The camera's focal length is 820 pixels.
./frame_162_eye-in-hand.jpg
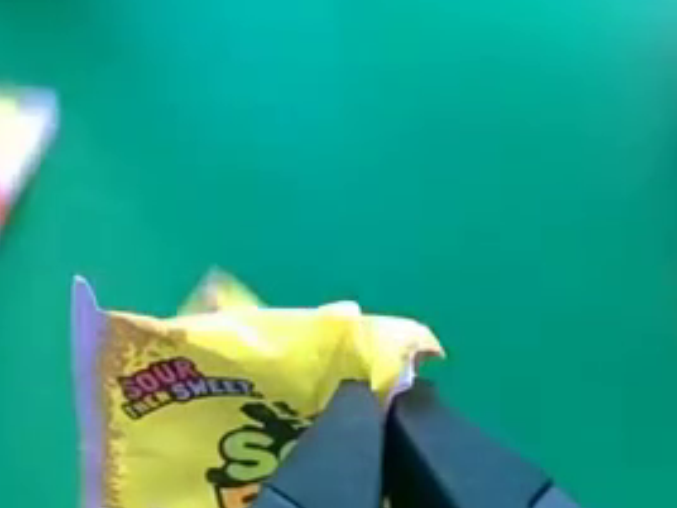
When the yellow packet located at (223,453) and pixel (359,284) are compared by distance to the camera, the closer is the yellow packet located at (223,453).
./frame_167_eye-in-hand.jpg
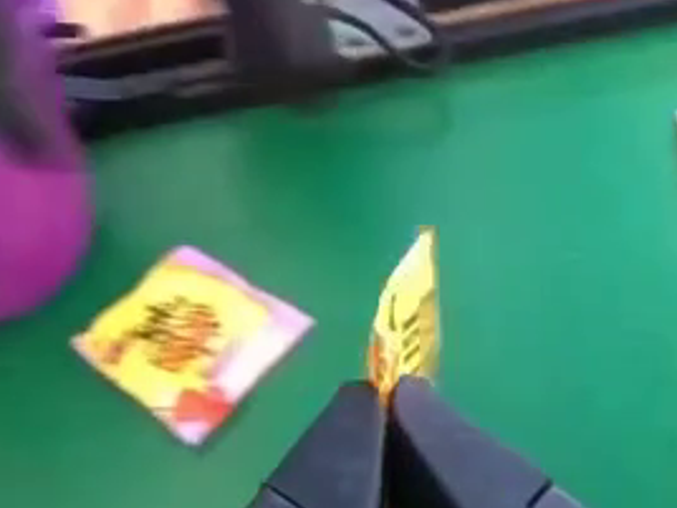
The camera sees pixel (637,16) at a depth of 48.4cm.
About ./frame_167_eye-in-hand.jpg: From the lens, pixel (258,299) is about 39.2cm away.
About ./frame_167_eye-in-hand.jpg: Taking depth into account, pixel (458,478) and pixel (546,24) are 44.9cm apart.
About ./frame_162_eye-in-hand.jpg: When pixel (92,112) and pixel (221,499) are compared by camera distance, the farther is pixel (92,112).
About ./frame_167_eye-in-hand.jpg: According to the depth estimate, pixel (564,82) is 46.9cm from the camera.
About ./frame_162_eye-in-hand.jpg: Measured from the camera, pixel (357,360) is 10.8cm away.
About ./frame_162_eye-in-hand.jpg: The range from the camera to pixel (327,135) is 38.6cm.
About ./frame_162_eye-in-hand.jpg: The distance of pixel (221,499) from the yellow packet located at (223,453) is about 0.8cm.
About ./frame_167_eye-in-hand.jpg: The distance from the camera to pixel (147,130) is 48.4cm.
